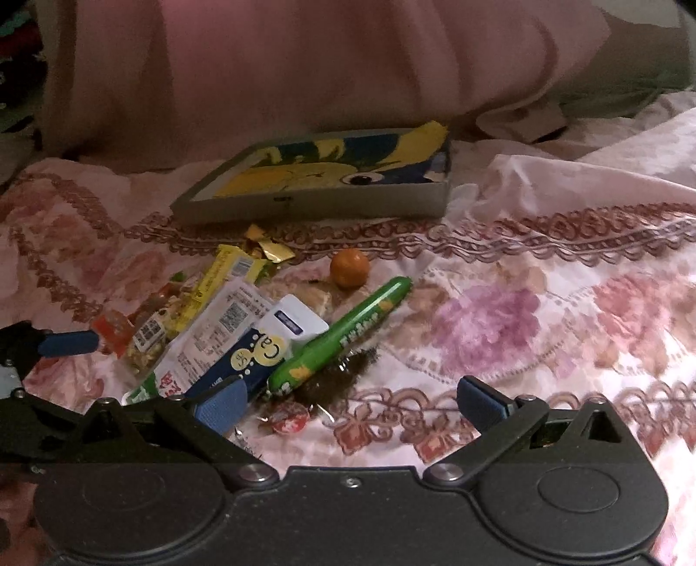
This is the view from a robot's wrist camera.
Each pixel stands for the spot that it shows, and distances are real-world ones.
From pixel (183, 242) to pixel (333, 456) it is 36.9 cm.
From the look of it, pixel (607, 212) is 24.3 cm from the camera.
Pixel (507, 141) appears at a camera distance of 39.6 cm.
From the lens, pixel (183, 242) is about 41.4 cm away.
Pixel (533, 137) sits 41.6 cm from the camera.
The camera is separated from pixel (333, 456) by 18.4 cm.
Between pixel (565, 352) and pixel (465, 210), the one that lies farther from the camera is pixel (465, 210).
